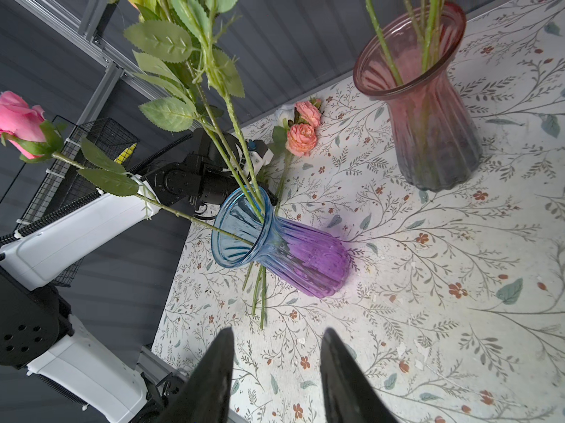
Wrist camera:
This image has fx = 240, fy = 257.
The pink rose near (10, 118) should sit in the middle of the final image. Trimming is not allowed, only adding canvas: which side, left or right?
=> left
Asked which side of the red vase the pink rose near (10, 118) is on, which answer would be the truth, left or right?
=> left
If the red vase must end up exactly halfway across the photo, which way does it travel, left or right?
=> left
